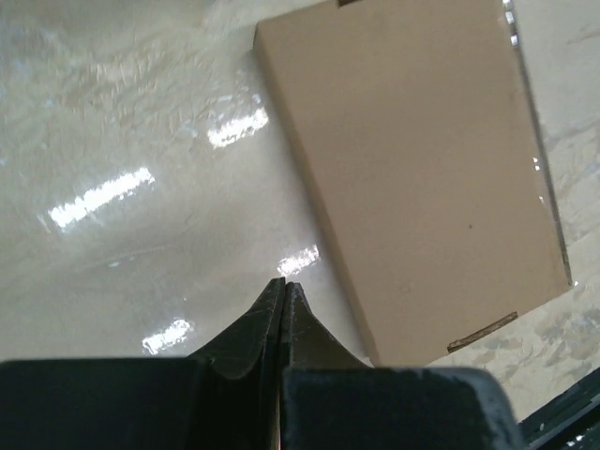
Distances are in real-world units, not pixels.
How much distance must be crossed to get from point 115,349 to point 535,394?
29.7cm

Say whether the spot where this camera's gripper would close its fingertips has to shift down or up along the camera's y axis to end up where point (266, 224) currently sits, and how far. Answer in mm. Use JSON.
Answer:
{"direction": "up", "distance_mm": 26}

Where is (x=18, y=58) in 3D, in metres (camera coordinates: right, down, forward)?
(-0.140, -0.082, 0.176)

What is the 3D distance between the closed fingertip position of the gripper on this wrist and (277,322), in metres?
0.05

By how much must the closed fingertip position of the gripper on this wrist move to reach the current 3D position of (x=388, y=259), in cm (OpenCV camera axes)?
(5.3, -0.8, 4.9)

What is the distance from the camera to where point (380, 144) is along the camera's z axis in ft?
0.61

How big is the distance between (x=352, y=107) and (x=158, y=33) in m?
0.11

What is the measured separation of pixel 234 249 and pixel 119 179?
7.2cm

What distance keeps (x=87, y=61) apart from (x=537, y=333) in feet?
1.10

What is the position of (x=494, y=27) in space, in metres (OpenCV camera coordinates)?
(0.099, -0.105, 0.190)

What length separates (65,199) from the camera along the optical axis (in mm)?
188

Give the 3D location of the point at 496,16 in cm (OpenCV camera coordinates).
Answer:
(10.0, -11.1, 19.0)

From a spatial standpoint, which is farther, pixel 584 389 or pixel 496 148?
pixel 584 389

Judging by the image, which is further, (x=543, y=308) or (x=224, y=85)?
(x=543, y=308)

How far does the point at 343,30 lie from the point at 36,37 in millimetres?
150

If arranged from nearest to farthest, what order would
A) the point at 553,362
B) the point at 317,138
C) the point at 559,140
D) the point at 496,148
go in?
the point at 317,138
the point at 496,148
the point at 559,140
the point at 553,362

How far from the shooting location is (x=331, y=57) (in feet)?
0.58

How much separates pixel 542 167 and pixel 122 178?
0.27m

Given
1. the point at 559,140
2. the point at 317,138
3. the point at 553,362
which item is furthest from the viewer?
the point at 553,362

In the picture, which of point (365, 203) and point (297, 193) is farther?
point (297, 193)

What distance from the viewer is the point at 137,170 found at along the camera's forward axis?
19.4 cm

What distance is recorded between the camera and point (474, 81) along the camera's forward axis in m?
0.19

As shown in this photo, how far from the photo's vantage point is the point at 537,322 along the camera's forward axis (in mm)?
266

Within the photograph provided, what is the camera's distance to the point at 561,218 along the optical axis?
10.15 inches

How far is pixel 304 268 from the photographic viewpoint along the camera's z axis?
0.727ft

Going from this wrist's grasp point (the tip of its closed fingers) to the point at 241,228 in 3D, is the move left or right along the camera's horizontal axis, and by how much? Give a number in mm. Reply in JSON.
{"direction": "left", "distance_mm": 29}

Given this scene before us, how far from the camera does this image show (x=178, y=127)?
0.642ft
